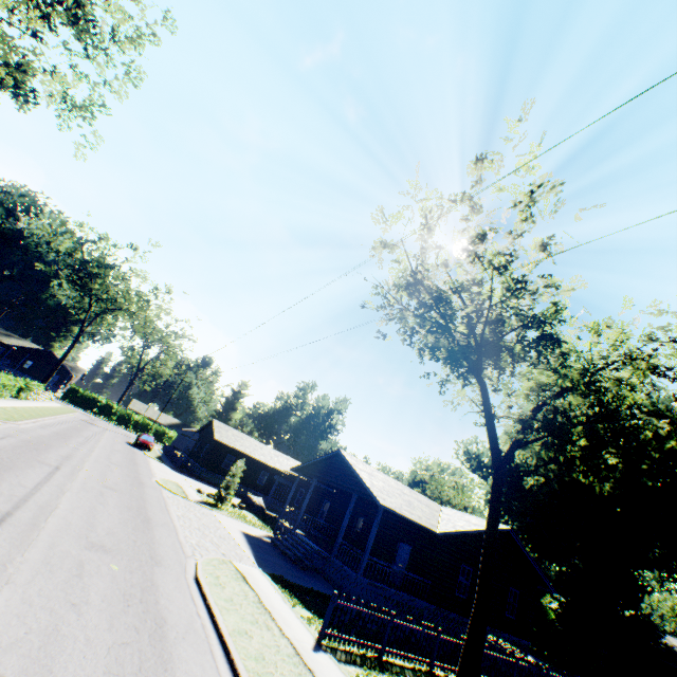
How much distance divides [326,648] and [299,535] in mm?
12129

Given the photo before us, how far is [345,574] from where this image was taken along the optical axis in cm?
1719

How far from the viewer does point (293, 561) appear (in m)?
18.3

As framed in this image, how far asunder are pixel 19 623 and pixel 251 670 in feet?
13.8

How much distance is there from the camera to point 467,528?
66.2ft

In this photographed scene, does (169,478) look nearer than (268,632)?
No

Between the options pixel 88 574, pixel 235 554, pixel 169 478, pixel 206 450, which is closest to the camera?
pixel 88 574

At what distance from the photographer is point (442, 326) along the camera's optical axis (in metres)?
15.4

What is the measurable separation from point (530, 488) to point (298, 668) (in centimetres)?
3180

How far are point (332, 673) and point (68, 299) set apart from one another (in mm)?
96466

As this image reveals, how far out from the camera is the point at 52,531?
29.3ft

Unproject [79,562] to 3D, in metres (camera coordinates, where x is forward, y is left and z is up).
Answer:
(8.06, 6.16, -5.33)

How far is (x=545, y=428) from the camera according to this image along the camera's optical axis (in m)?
13.9

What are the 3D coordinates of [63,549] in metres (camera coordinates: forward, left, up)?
(8.30, 6.73, -5.17)

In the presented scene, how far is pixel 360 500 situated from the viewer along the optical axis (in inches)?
1000

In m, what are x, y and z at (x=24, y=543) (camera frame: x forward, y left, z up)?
(7.75, 7.18, -4.69)

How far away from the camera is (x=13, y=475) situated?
1162 centimetres

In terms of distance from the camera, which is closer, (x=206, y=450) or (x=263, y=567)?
(x=263, y=567)

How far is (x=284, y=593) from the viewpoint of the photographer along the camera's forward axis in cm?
1266

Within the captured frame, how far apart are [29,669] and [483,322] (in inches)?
591

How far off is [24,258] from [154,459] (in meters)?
75.3

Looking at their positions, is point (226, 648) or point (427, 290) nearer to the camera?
point (226, 648)

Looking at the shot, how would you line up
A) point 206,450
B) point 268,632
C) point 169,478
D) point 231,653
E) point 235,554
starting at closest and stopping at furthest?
point 231,653 < point 268,632 < point 235,554 < point 169,478 < point 206,450
